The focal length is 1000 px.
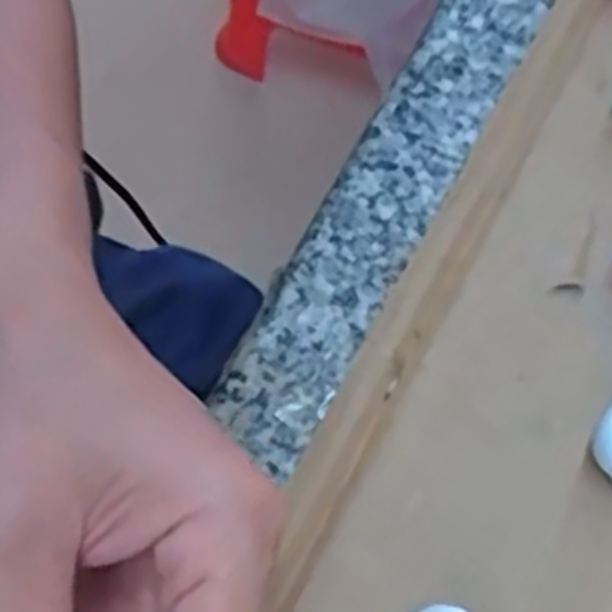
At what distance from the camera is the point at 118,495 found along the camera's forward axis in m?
0.199

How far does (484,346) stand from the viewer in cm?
28.1

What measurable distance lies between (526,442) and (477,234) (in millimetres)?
69

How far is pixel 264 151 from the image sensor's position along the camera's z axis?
129.7 centimetres

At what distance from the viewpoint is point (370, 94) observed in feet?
4.020

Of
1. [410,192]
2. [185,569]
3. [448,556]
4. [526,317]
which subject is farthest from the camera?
[410,192]

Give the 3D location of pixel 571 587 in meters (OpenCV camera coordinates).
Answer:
(0.069, 0.073, 0.248)

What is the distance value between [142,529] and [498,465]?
0.347 feet

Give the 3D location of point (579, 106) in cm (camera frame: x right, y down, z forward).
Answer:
(9.1, -6.6, 32.6)

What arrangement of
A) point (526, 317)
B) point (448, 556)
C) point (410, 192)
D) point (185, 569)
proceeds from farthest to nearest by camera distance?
point (410, 192) → point (526, 317) → point (448, 556) → point (185, 569)

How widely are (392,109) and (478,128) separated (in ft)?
0.096

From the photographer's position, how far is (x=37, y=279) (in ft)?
0.746

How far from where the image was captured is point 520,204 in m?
0.304

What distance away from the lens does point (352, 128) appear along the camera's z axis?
1247 mm

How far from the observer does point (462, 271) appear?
0.969 feet

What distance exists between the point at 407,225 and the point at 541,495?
9.7cm

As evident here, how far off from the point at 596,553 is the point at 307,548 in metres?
0.076

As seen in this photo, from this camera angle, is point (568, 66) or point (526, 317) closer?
point (526, 317)

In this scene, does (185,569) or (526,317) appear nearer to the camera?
(185,569)

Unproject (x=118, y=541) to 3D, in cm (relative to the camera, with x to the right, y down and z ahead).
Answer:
(-3.6, 4.6, 20.1)

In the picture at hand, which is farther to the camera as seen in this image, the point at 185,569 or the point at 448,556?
the point at 448,556

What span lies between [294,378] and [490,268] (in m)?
0.067

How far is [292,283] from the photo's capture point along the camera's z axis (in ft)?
0.989
